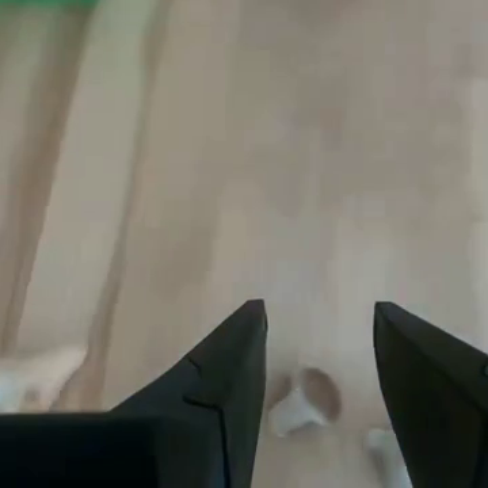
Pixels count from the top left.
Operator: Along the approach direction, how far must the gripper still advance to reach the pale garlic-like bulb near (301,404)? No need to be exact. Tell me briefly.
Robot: 7 cm.
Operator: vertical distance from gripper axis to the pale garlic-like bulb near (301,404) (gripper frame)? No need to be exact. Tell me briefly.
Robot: Jog 9 cm down.
